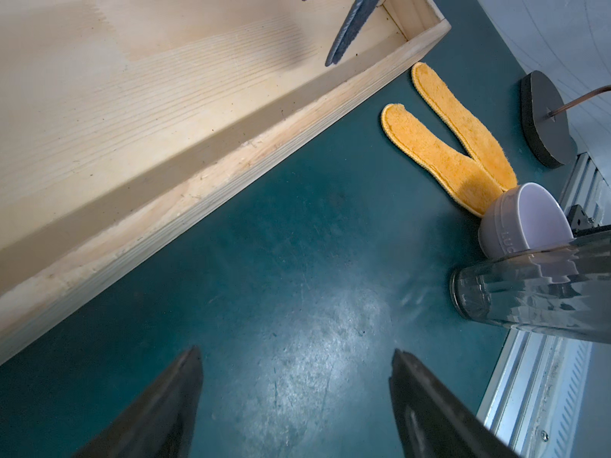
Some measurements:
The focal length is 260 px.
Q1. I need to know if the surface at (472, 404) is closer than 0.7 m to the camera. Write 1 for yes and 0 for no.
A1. 1

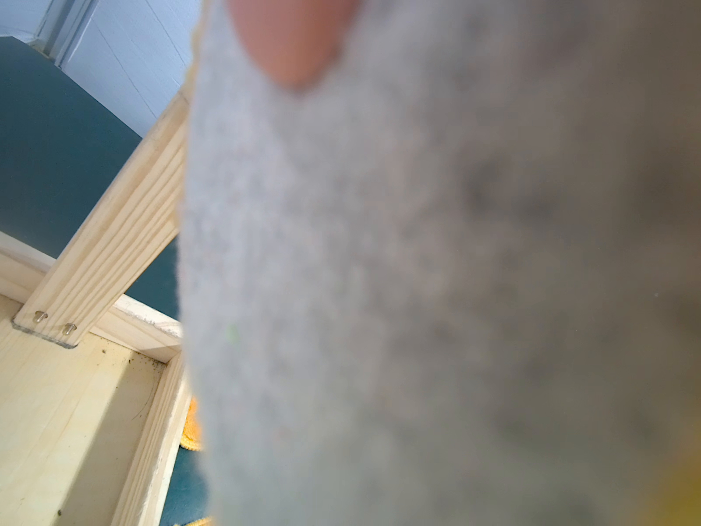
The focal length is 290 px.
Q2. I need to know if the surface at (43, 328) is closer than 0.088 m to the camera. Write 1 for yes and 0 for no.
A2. 0

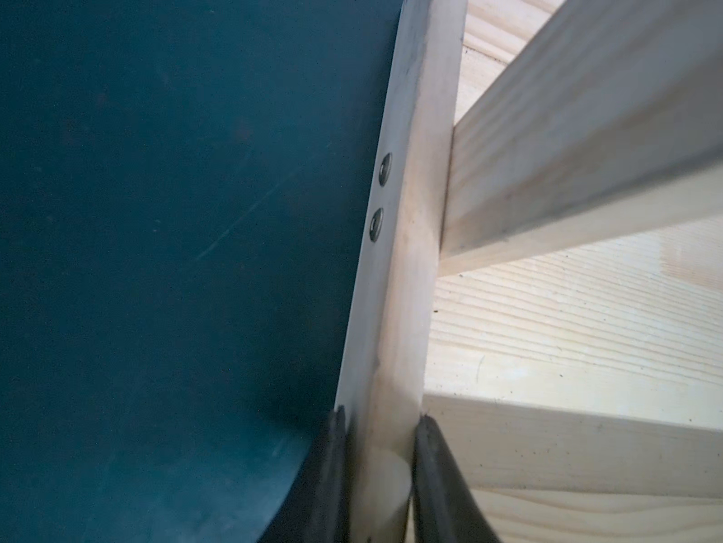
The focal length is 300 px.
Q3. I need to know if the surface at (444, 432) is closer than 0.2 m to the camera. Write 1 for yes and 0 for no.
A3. 1

